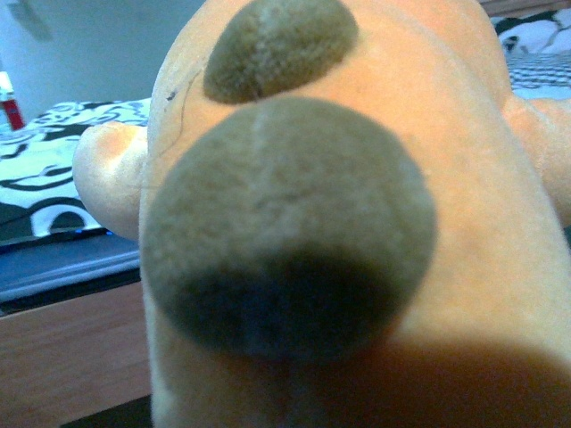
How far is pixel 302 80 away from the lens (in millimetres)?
66

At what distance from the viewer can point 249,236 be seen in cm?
6.1

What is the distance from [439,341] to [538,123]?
8.2 cm

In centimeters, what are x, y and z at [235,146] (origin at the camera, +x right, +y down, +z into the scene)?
(-0.9, -1.3, 6.3)

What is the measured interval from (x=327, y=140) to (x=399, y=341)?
37 millimetres

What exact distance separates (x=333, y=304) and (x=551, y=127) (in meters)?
0.091

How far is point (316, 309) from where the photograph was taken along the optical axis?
2.46 inches

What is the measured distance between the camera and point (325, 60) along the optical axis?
2.58 inches

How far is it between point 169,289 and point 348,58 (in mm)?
55

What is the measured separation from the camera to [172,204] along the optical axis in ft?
0.224

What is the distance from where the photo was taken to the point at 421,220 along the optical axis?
2.43 inches

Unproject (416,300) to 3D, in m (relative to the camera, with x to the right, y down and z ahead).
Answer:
(0.023, 0.014, 0.062)

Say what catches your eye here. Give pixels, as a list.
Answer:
- bed (63, 357)
- plush toy (500, 223)

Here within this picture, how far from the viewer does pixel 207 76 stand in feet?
0.234

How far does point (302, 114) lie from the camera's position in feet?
0.205
